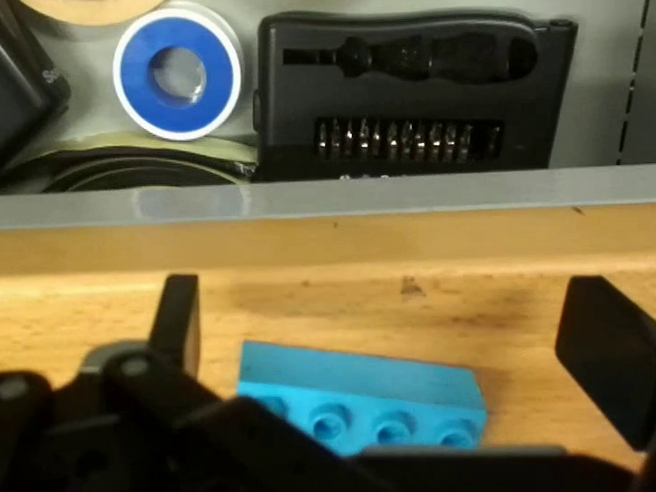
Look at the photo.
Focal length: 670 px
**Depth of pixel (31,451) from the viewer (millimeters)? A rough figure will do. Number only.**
94

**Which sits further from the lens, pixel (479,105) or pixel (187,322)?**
pixel (479,105)

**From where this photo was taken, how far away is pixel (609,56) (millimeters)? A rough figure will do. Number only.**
325

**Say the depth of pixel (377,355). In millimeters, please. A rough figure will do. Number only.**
198

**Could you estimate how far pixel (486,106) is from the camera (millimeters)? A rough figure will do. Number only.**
317

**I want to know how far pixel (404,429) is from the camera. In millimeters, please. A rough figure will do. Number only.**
186

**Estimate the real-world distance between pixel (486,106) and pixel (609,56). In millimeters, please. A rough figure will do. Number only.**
61

